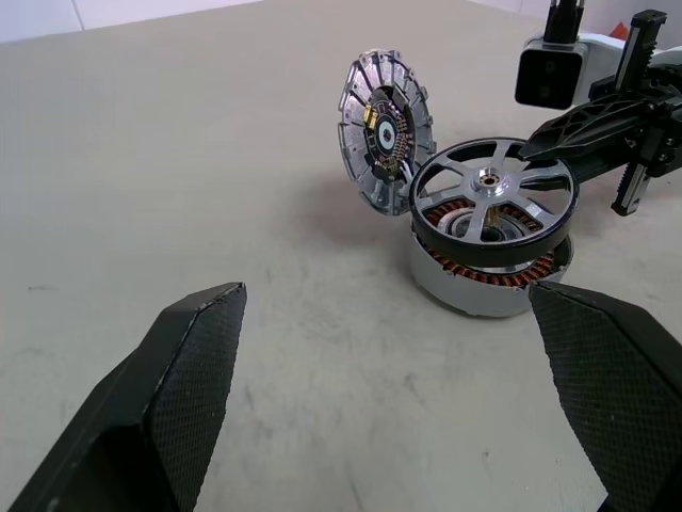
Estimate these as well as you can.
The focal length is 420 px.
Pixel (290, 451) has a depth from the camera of 16.4 centimeters.
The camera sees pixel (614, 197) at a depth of 26.2 centimeters.
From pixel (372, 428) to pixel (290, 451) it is 3.4 centimeters.
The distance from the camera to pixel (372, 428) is 16.8 centimeters.
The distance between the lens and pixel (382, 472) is 15.7 centimeters.
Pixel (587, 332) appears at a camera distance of 7.9 centimeters.
